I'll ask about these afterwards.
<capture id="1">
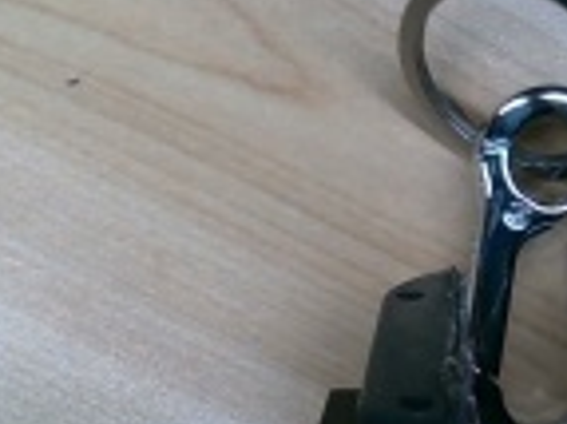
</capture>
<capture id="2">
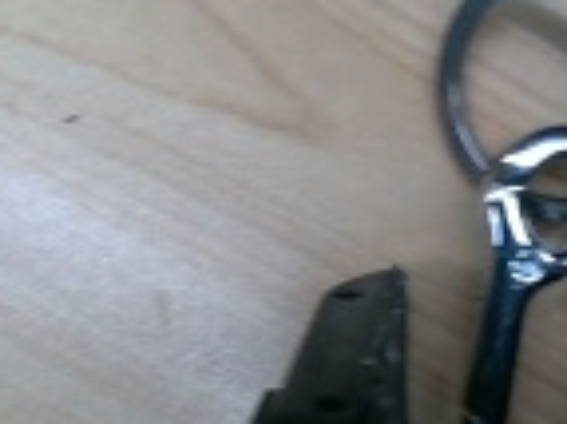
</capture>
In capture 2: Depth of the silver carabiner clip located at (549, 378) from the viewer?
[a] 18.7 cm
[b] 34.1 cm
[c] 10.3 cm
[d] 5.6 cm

[c] 10.3 cm

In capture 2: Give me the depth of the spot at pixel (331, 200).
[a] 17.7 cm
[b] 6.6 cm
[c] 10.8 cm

[c] 10.8 cm

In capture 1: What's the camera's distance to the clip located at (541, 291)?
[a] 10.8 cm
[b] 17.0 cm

[a] 10.8 cm

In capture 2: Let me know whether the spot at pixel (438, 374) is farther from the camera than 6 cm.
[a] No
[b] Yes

[b] Yes

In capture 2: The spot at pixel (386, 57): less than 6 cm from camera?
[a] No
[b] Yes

[a] No

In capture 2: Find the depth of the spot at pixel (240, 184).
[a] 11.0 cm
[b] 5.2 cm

[a] 11.0 cm

